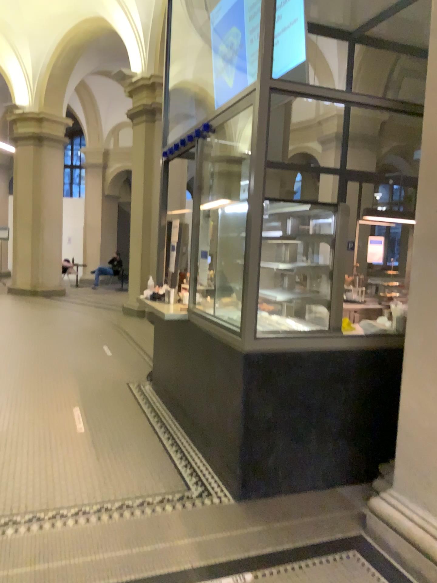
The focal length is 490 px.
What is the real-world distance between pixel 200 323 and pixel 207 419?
69cm

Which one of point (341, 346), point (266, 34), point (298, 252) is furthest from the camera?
point (298, 252)

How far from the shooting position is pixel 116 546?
2.45 meters

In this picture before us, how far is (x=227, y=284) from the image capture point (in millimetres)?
4352

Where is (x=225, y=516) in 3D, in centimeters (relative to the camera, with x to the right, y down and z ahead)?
(4, 132, 277)

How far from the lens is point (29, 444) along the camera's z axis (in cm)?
359

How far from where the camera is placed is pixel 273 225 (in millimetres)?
3867

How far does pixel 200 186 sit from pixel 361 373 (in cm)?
191

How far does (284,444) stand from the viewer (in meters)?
3.11

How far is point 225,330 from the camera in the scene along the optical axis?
3225 mm

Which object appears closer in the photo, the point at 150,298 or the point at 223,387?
the point at 223,387

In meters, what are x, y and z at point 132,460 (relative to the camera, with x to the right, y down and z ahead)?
(-0.60, 1.23, 3.42)

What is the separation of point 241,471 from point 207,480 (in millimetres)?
282

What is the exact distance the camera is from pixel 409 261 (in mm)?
2543

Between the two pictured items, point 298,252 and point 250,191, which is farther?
point 298,252

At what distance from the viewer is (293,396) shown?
10.2 feet

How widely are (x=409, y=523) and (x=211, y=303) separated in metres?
2.11

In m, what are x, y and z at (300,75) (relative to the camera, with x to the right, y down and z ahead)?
(0.55, -1.39, 3.20)

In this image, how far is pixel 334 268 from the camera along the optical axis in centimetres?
331

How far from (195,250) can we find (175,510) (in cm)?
197

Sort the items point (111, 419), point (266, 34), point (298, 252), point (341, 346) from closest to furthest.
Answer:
point (266, 34), point (341, 346), point (298, 252), point (111, 419)

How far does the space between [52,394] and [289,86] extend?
348 centimetres
